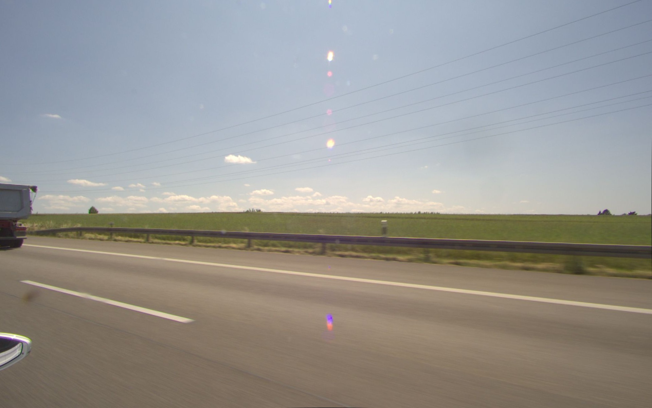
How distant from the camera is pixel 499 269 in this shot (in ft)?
30.9

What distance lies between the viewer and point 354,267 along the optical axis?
9652mm

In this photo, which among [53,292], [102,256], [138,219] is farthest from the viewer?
[138,219]

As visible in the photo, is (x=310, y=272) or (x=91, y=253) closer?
(x=310, y=272)

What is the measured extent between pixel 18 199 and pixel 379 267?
16921 millimetres

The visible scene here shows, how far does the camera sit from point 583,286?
706 centimetres

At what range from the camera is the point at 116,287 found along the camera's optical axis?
6.87 metres

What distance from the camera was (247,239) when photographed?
1537 cm

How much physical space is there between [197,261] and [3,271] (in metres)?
4.76

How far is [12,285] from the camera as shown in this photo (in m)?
7.10

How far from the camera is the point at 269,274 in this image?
8485 mm

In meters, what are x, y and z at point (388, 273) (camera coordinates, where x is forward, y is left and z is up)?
(8.56, -1.60, -1.57)

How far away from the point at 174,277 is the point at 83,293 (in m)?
1.84

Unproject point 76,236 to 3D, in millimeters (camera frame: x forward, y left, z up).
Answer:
(22768, 17032, -1731)

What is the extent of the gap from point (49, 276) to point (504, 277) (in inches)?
436

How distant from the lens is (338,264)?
1029cm

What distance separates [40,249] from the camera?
14.9m

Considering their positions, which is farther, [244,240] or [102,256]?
[244,240]

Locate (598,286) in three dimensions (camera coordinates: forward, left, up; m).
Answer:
(7.04, -5.74, -1.55)

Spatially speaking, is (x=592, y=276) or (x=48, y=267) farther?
(x=48, y=267)

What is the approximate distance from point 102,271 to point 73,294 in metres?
3.04

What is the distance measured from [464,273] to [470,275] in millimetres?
337

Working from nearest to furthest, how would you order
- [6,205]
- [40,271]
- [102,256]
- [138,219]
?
[40,271]
[102,256]
[6,205]
[138,219]
